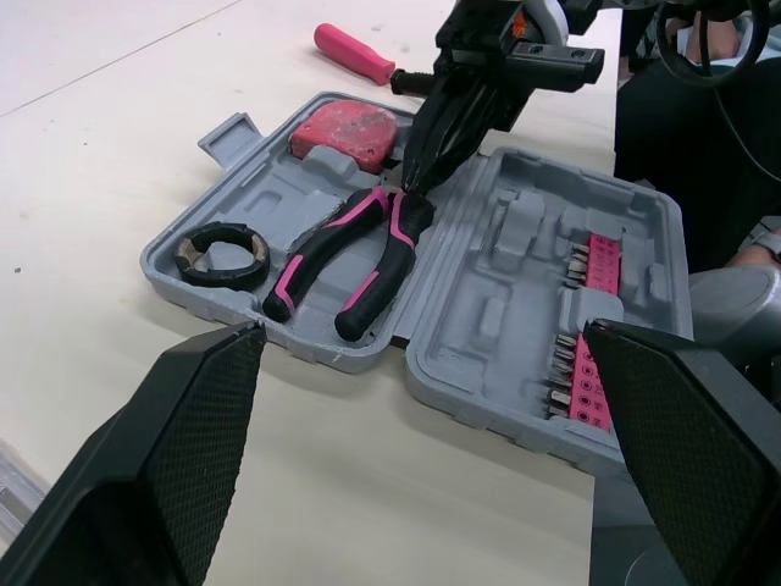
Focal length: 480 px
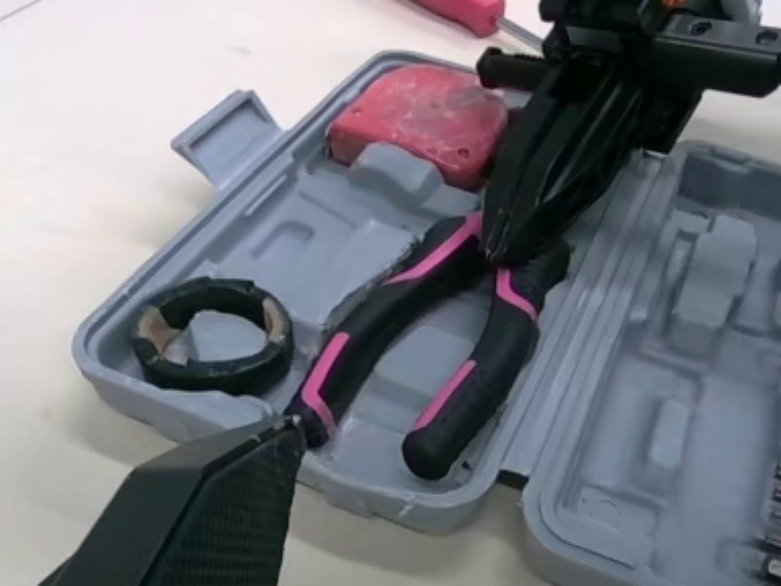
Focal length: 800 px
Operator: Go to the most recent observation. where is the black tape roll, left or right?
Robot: Left
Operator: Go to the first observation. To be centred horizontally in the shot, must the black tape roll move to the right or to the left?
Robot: Right
